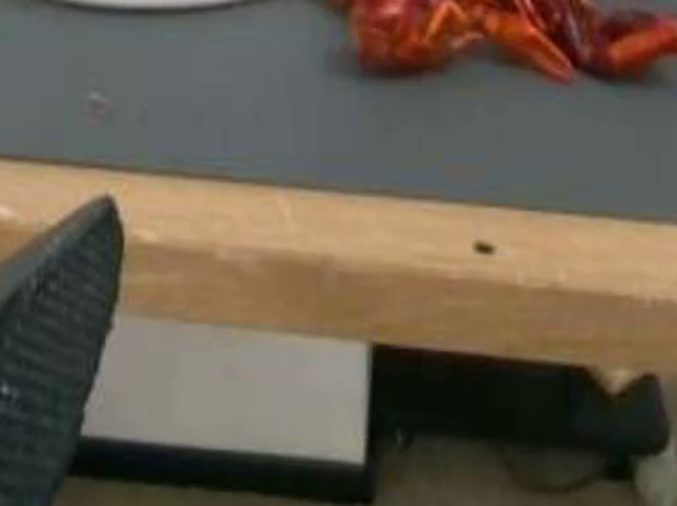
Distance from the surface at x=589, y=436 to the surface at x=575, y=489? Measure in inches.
Approximately 2.8 in.
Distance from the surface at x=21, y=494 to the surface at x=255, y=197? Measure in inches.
Approximately 7.2 in.
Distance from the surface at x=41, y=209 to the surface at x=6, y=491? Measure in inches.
Approximately 7.4 in.
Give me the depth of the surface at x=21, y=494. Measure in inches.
Looks like 3.7 in.
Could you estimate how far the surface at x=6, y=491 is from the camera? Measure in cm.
Close to 9.0 cm.
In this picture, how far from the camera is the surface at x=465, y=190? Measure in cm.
Depth: 27.5 cm.
